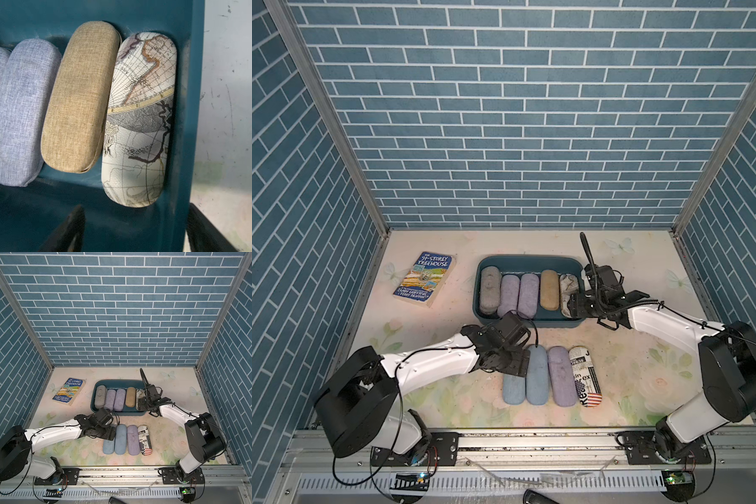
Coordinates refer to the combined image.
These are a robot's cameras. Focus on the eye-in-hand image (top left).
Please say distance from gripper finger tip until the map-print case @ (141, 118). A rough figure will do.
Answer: I estimate 3 in.
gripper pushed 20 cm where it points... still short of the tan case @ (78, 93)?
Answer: no
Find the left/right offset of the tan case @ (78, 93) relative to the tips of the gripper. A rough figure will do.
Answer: Maybe 2 in to the left.
